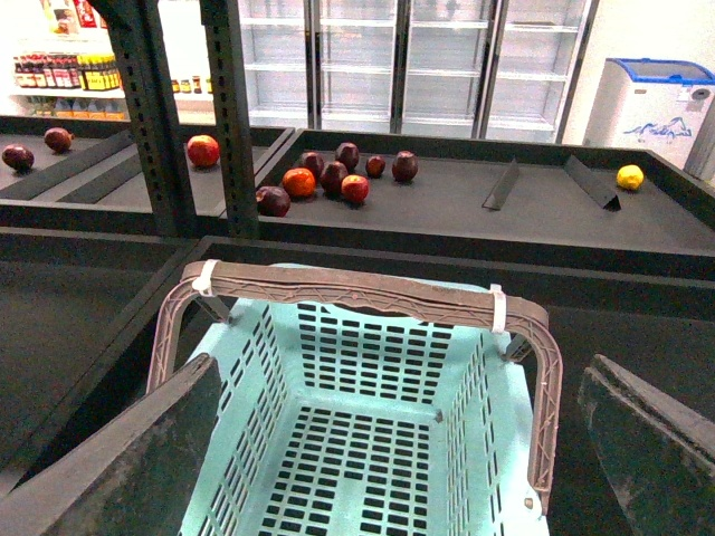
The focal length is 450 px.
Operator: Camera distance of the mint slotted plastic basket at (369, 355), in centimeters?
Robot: The camera is 57 centimeters from the mint slotted plastic basket at (369, 355).
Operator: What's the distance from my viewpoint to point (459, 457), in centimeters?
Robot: 48 centimeters from the camera.
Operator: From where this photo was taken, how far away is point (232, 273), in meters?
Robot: 0.33 meters.
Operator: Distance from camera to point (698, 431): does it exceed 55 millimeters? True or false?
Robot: True
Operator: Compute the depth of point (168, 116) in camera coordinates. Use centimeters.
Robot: Point (168, 116) sits about 80 centimeters away.
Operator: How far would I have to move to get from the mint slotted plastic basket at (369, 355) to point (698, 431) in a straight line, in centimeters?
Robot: Straight line: 51 centimeters.
